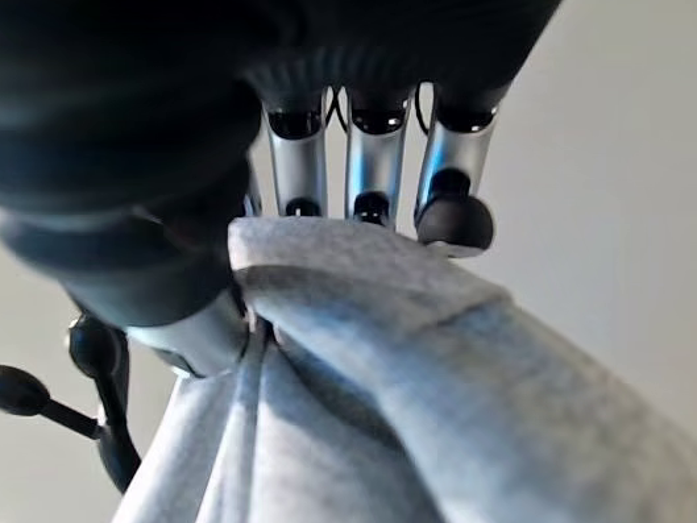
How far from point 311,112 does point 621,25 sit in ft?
1.742

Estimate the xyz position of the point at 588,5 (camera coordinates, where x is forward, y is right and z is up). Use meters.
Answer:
(0.502, 0.268, 0.284)

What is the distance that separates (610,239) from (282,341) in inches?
20.64

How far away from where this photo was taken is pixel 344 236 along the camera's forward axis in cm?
10.2

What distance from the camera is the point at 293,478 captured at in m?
0.066

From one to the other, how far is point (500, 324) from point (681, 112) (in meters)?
0.572

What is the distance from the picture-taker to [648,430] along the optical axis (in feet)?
0.204

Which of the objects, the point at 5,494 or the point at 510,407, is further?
the point at 5,494

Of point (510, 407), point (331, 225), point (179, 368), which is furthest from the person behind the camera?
point (331, 225)

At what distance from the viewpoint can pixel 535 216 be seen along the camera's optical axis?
510 millimetres

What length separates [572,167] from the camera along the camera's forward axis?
50.6cm

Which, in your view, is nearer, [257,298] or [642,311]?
[257,298]

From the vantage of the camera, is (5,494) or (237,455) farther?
(5,494)

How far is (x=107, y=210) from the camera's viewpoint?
0.182 feet

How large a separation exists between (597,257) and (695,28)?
0.271 meters

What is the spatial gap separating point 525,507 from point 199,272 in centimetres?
6.0

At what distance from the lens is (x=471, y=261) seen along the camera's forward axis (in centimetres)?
51.0

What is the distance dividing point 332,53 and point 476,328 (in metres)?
0.054

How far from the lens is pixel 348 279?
8.9cm

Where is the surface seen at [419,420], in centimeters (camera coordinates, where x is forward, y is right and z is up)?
(6.6, 1.2, -2.6)

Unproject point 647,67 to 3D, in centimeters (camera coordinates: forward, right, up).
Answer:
(49.9, 33.5, 21.6)

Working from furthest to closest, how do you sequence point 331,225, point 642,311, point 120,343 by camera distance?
point 642,311, point 120,343, point 331,225

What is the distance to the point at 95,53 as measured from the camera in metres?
0.045
